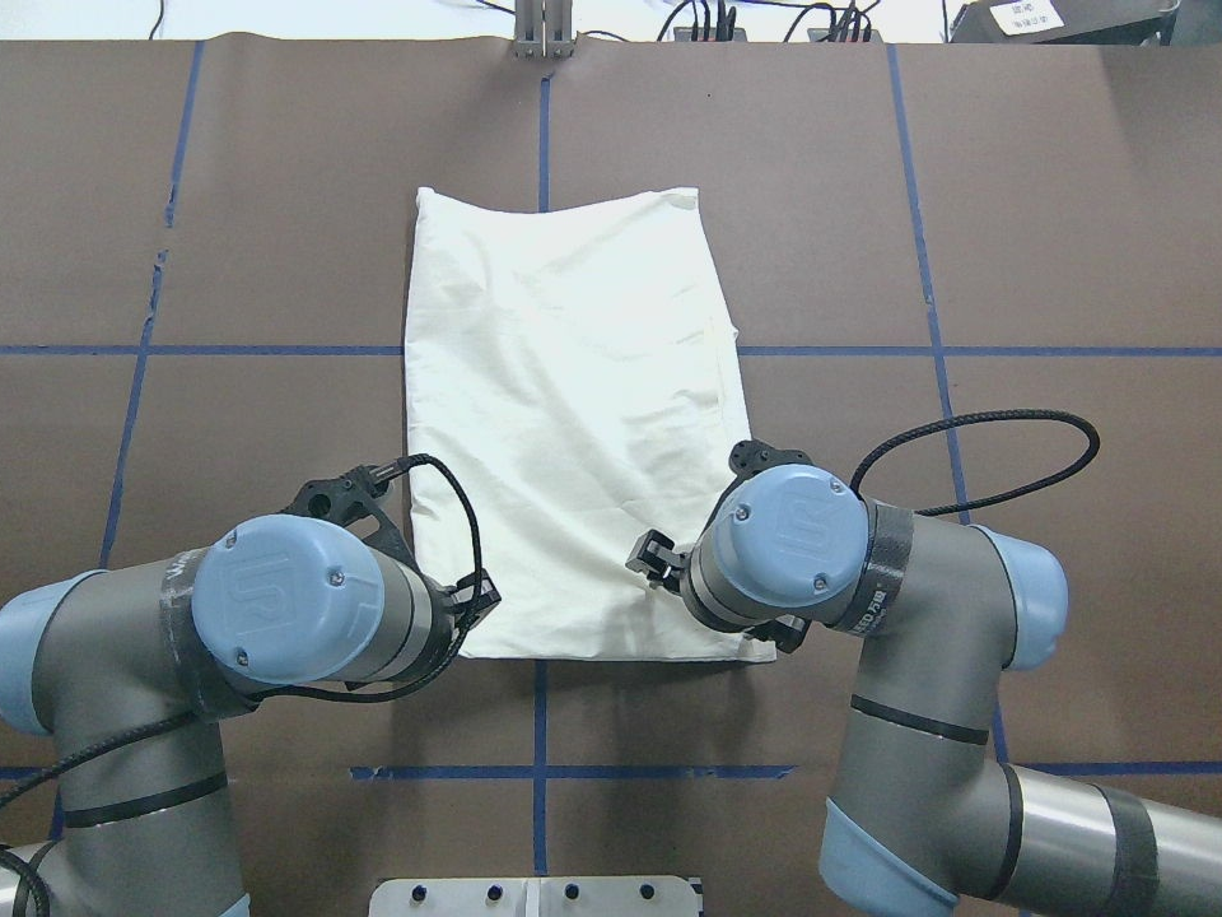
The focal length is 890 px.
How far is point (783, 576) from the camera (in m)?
0.47
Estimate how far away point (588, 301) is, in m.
0.91
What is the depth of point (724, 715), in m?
0.78
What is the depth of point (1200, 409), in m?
0.89
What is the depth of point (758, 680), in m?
0.79
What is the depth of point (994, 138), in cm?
99.5
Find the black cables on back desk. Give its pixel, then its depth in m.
(705, 15), 1.139 m
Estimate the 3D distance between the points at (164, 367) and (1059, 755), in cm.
90.5
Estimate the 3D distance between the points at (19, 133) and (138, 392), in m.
0.36
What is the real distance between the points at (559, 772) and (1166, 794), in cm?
51.7
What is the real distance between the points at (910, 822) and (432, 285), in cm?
63.7
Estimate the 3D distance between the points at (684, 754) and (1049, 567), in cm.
37.0
